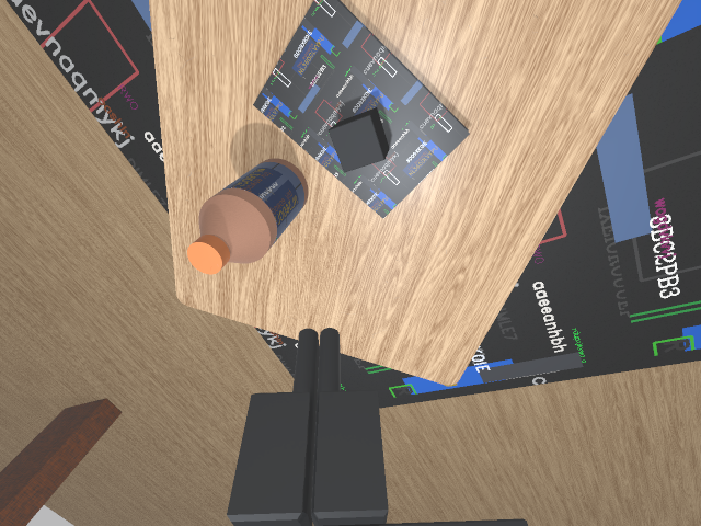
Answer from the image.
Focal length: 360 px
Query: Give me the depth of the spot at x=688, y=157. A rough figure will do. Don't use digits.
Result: thirty-two centimetres
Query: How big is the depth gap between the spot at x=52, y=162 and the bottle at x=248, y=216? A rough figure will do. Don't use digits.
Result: ninety-eight centimetres
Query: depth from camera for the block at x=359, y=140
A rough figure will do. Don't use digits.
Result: thirty-two centimetres
